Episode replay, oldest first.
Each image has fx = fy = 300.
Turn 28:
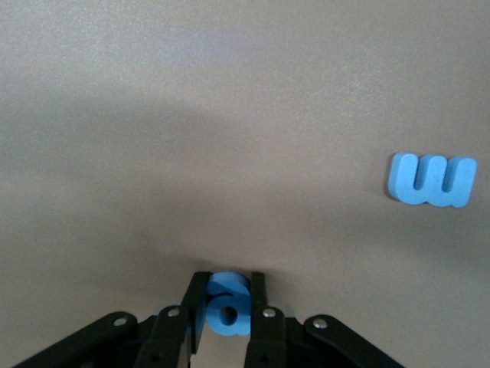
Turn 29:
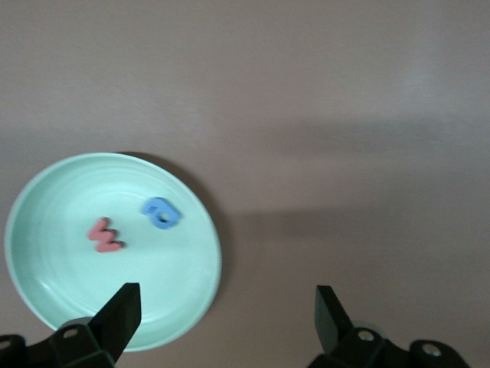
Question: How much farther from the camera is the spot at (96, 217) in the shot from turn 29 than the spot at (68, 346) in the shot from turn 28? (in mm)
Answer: 197

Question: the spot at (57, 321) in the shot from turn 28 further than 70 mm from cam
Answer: Yes

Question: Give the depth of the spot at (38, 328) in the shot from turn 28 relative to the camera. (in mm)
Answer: 161

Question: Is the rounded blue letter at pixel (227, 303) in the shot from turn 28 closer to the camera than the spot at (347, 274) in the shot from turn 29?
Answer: Yes

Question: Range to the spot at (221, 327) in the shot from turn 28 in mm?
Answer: 143

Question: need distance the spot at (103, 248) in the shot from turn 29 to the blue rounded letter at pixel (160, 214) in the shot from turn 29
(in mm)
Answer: 67

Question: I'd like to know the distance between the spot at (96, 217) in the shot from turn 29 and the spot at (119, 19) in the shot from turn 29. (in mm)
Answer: 185

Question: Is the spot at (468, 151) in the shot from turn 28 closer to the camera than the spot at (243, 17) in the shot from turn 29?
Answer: Yes

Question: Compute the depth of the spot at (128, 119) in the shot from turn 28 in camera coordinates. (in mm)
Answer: 138

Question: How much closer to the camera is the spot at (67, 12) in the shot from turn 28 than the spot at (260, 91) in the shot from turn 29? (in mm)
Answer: 147

